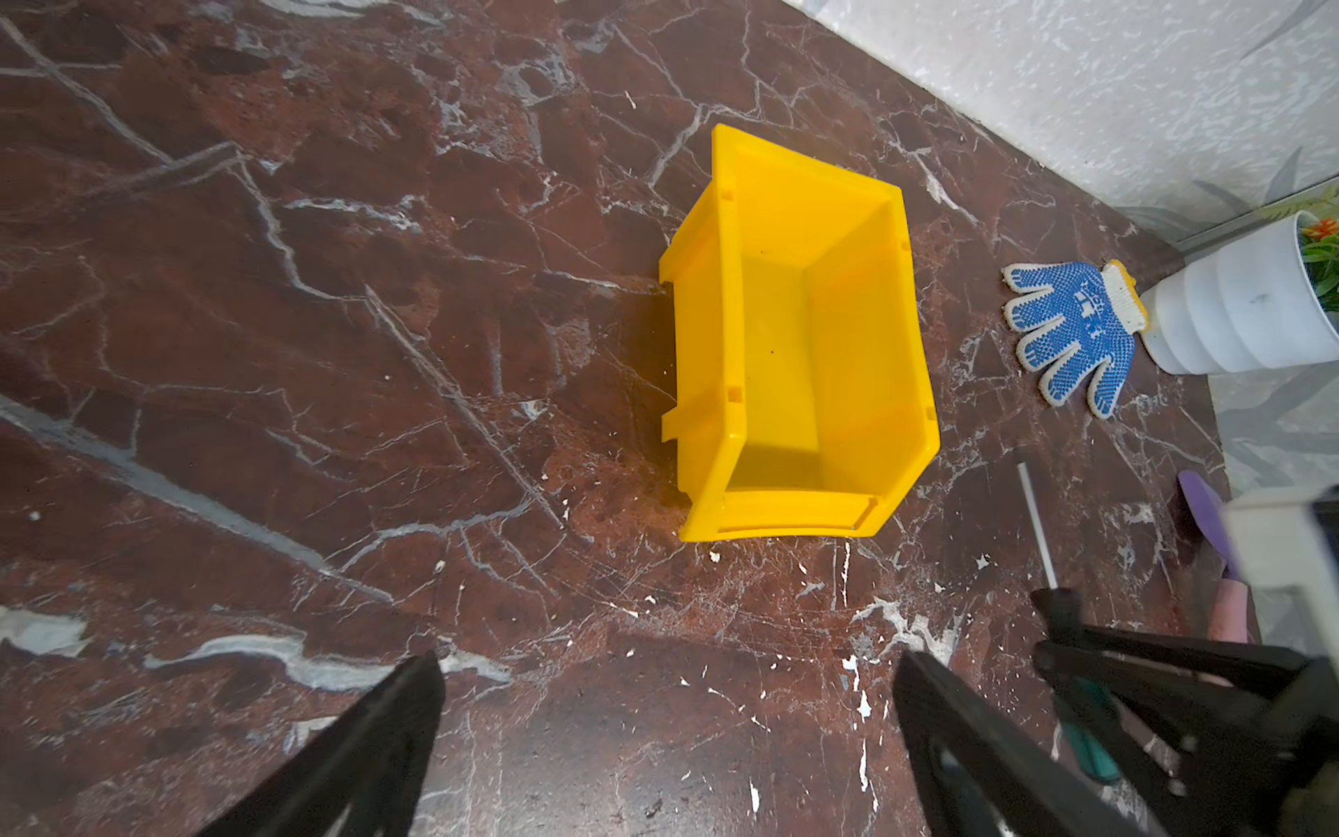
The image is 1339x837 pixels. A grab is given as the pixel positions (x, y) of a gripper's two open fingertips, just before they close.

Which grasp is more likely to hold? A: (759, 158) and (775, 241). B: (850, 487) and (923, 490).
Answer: A

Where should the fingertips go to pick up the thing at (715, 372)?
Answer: [[654, 444], [746, 394]]

